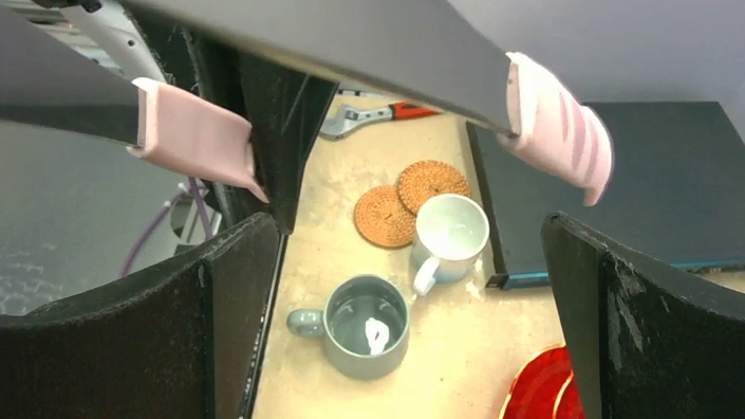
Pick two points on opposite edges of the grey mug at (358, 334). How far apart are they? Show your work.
True size ≈ 10.8 cm
Edge pixels: (333, 291), (382, 376)
Size in pixels = √((382 - 333)² + (376 - 291)²) = 98 px
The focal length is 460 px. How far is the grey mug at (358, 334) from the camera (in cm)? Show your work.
Depth = focal length · true size / size in pixels = 460 · 10.8 / 98 = 50.7 cm
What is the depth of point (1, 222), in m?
0.588
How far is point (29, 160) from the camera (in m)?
0.642
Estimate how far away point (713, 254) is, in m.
0.610
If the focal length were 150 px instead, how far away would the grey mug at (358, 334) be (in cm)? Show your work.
Depth = focal length · true size / size in pixels = 150 · 10.8 / 98 = 16.5 cm
